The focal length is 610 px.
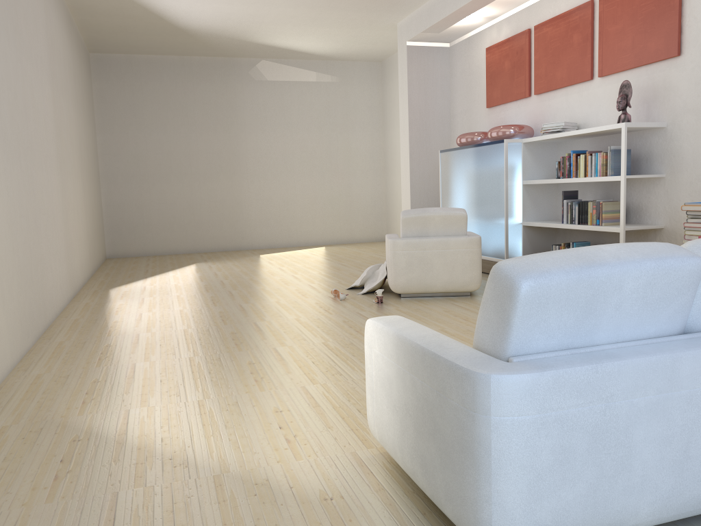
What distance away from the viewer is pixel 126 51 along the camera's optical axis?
10455 millimetres

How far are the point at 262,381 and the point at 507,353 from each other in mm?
2024

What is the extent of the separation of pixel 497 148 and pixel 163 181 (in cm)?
658

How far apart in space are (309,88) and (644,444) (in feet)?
35.8

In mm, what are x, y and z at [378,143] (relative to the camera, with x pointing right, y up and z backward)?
(574, 2412, -12260)

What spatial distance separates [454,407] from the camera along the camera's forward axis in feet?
5.46

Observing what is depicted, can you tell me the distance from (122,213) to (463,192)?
6.40 meters

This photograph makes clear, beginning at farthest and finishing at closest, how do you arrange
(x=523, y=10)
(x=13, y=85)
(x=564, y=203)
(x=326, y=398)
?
(x=523, y=10)
(x=564, y=203)
(x=13, y=85)
(x=326, y=398)

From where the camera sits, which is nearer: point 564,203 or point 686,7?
point 686,7

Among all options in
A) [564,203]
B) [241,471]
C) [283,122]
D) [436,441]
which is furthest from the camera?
[283,122]

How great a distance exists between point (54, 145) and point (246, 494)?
5128 mm

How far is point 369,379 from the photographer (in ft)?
7.65

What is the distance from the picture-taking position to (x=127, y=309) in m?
5.77

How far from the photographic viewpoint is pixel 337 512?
6.51ft

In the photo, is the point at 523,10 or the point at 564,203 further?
the point at 523,10

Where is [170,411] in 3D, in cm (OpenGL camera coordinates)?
(-88, -73, -298)

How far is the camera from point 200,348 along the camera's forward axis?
13.7 feet

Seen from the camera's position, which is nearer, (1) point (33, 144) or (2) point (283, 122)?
(1) point (33, 144)

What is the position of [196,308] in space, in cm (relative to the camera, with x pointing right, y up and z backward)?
(-145, -43, -572)

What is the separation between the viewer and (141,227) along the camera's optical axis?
11056mm

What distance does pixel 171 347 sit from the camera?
14.0 ft

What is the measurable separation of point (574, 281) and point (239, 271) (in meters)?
7.09

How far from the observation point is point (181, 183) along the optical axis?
11188 mm
